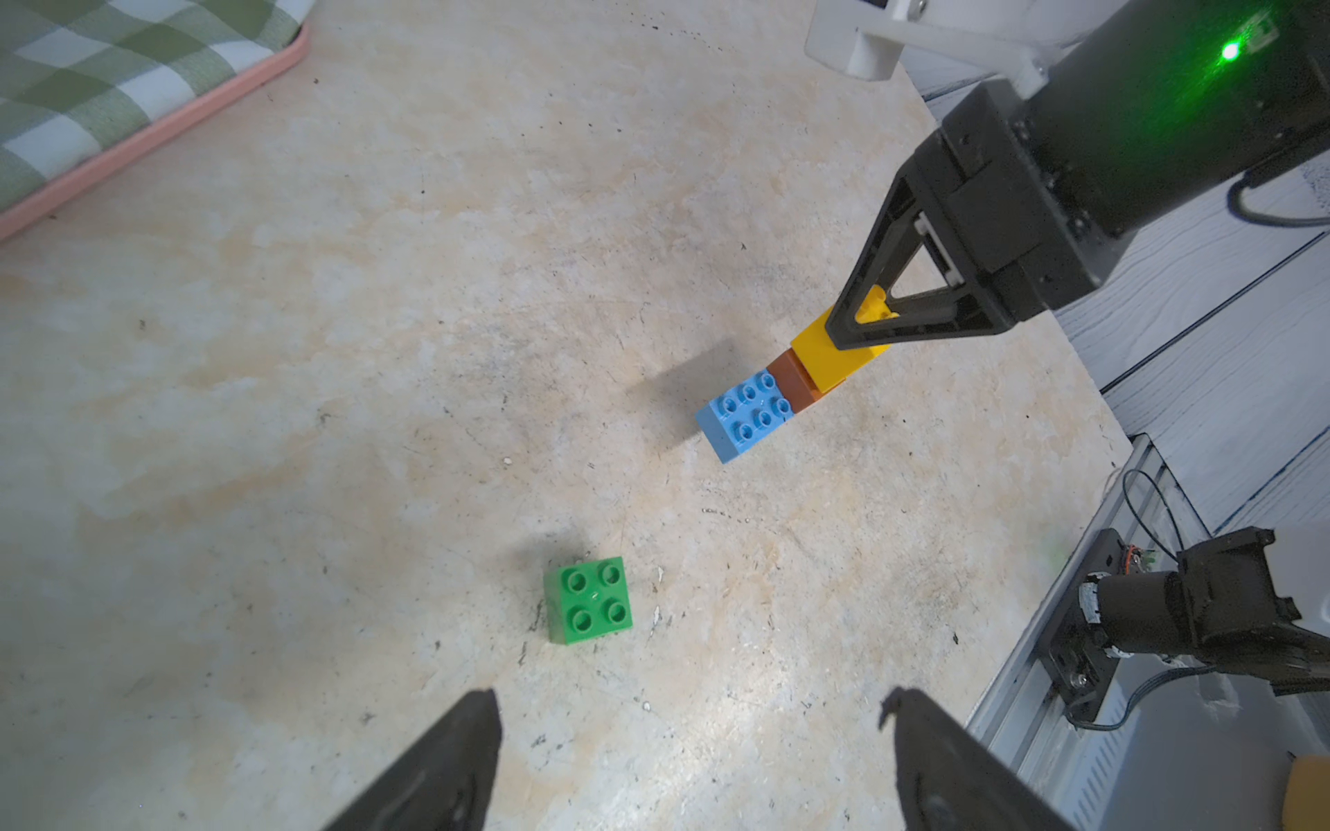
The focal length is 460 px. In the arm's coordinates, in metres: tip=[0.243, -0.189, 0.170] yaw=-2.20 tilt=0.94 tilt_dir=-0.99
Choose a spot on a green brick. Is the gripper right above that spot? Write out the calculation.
Green brick: at (584, 590)
Where the gripper would land: (542, 670)
Offset right in the image ≈ 0.008 m
Offset up in the image ≈ 0.032 m
Image right, in the arm's axes = (cos(yaw), sin(yaw)) = (cos(-2.20), sin(-2.20)) = (-0.589, -0.808)
Image up, in the arm's axes = (-sin(yaw), cos(yaw)) = (0.808, -0.589)
Move = offset right × image right + offset up × image up = 0.008 × (-0.589, -0.808) + 0.032 × (0.808, -0.589) = (0.021, -0.025) m
Goal = tip + move = (0.243, -0.189) + (0.021, -0.025) = (0.264, -0.214) m
Distance to move = √(0.021² + (-0.025)²) = 0.033 m
Lined up (within 0.02 m)? 0.033 ≥ 0.02, so no
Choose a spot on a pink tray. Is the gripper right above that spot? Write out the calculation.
Pink tray: at (127, 151)
Where the gripper would land: (542, 670)
Offset right in the image ≈ -0.205 m
Offset up in the image ≈ 0.202 m
Image right, in the arm's axes = (cos(yaw), sin(yaw)) = (cos(-2.20), sin(-2.20)) = (-0.589, -0.808)
Image up, in the arm's axes = (-sin(yaw), cos(yaw)) = (0.808, -0.589)
Move = offset right × image right + offset up × image up = -0.205 × (-0.589, -0.808) + 0.202 × (0.808, -0.589) = (0.284, 0.047) m
Goal = tip + move = (0.243, -0.189) + (0.284, 0.047) = (0.527, -0.142) m
Distance to move = √(0.284² + 0.047²) = 0.288 m
Lined up (within 0.02 m)? 0.288 ≥ 0.02, so no
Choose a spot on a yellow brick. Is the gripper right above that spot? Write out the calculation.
Yellow brick: at (828, 365)
Where the gripper would land: (542, 670)
Offset right in the image ≈ 0.116 m
Offset up in the image ≈ 0.136 m
Image right, in the arm's axes = (cos(yaw), sin(yaw)) = (cos(-2.20), sin(-2.20)) = (-0.589, -0.808)
Image up, in the arm's axes = (-sin(yaw), cos(yaw)) = (0.808, -0.589)
Move = offset right × image right + offset up × image up = 0.116 × (-0.589, -0.808) + 0.136 × (0.808, -0.589) = (0.042, -0.174) m
Goal = tip + move = (0.243, -0.189) + (0.042, -0.174) = (0.285, -0.363) m
Distance to move = √(0.042² + (-0.174)²) = 0.179 m
Lined up (within 0.02 m)? 0.179 ≥ 0.02, so no
